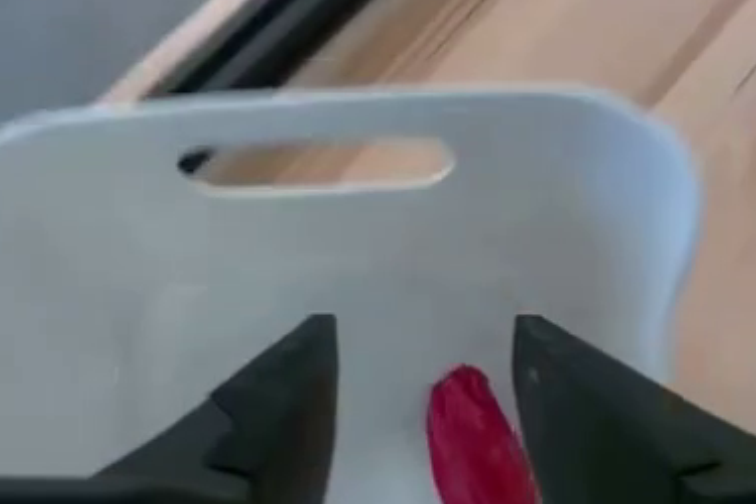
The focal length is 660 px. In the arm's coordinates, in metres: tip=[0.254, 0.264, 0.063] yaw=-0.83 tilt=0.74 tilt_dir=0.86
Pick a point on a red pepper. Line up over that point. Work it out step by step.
Red pepper: pixel (480, 454)
Spot straight below the gripper: (441, 401)
Gap right in the image ≈ 0.008 m
Gap up in the image ≈ -0.013 m
Image right, in the arm's axes = (cos(yaw), sin(yaw)) = (cos(-0.83), sin(-0.83)) = (0.675, -0.738)
Image up, in the arm's axes = (-sin(yaw), cos(yaw)) = (0.738, 0.675)
Move = gap right × image right + gap up × image up = 0.008 × (0.675, -0.738) + (-0.013) × (0.738, 0.675) = (-0.004, -0.015) m
New position = tip + move = (0.254, 0.264) + (-0.004, -0.015) = (0.250, 0.249) m
Length of the move = √((-0.004)² + (-0.015)²) = 0.016 m
Lined up to begin with (within 0.02 m)? 0.016 < 0.02, so yes
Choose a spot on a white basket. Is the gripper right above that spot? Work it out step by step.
White basket: pixel (89, 299)
Spot straight below the gripper: (441, 401)
Gap right in the image ≈ -0.087 m
Gap up in the image ≈ 0.024 m
Image right, in the arm's axes = (cos(yaw), sin(yaw)) = (cos(-0.83), sin(-0.83)) = (0.675, -0.738)
Image up, in the arm's axes = (-sin(yaw), cos(yaw)) = (0.738, 0.675)
Move = gap right × image right + gap up × image up = -0.087 × (0.675, -0.738) + 0.024 × (0.738, 0.675) = (-0.041, 0.080) m
New position = tip + move = (0.254, 0.264) + (-0.041, 0.080) = (0.213, 0.344) m
Length of the move = √((-0.041)² + 0.080²) = 0.090 m
Lined up (within 0.02 m)? 0.090 ≥ 0.02, so no
